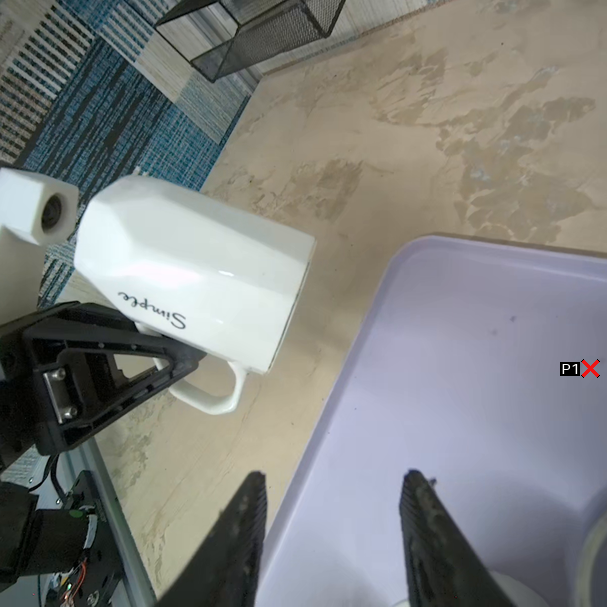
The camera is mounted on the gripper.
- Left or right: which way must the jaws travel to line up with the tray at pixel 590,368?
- right
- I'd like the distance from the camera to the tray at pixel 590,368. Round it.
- 20 cm
